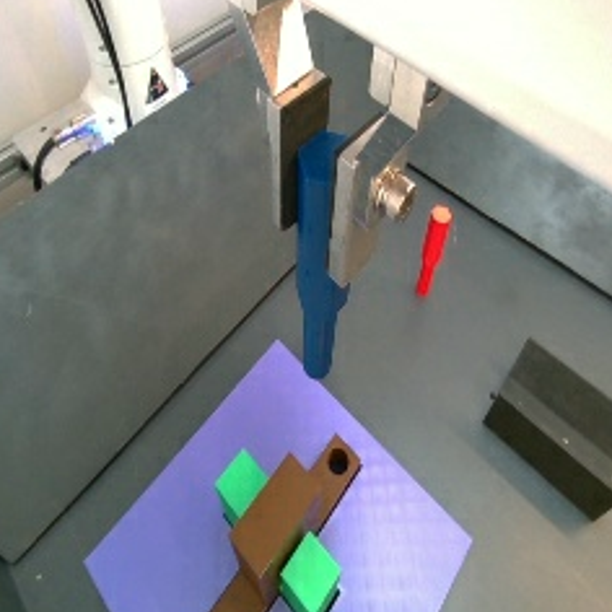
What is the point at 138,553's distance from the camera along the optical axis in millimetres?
329

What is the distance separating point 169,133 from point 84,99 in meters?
0.27

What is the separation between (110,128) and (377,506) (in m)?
0.52

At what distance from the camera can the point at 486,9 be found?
2.58 inches

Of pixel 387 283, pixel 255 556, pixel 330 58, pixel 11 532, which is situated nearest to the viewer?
pixel 255 556

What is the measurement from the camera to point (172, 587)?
1.043 feet

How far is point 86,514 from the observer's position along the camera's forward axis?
1.301 feet

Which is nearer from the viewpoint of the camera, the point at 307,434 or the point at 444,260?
the point at 307,434

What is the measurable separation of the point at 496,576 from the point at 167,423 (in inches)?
13.79

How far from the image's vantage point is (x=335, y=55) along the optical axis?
0.59m

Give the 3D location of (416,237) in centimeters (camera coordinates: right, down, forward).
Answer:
(15.9, -7.4, 59.1)

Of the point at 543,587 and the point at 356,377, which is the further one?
the point at 356,377

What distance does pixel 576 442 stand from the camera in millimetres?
433

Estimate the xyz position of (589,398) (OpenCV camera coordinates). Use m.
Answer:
(0.300, 0.073, 0.432)

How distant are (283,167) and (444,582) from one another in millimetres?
295

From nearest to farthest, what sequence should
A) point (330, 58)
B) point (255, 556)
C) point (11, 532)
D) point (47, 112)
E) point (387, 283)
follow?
point (255, 556)
point (11, 532)
point (387, 283)
point (330, 58)
point (47, 112)

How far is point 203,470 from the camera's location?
1.197 feet

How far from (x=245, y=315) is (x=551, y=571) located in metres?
0.38

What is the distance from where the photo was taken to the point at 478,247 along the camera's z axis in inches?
22.90

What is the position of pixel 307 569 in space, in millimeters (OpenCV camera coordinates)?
(1, 136, 276)

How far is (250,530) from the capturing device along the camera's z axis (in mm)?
264

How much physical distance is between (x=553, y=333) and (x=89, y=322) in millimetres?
540

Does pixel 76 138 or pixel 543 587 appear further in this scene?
pixel 76 138
